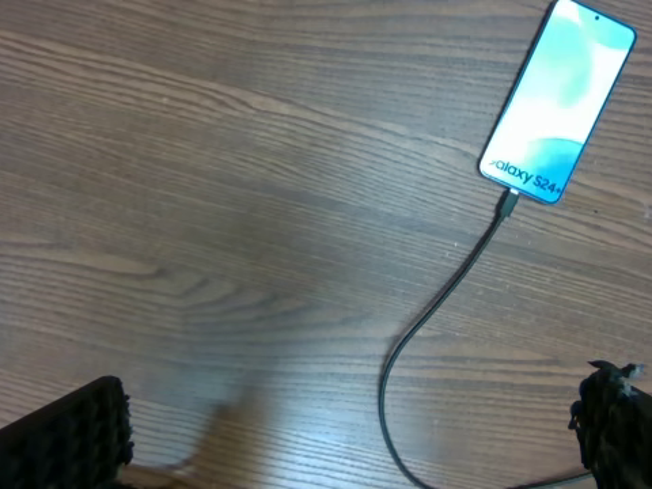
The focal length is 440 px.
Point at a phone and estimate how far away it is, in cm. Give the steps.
Pixel: (586, 41)
Edge pixels: (518, 82), (596, 119)
Size in the image = sqrt((596 - 518)^2 + (119 - 82)^2) = 86 px
Physical size: about 7.3 cm
Distance from the camera = focal length * physical size / size in the image = 440 * 7.3 / 86 = 37.3 cm
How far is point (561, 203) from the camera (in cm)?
38.0
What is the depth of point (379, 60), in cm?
36.4
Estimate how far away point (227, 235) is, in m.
0.376
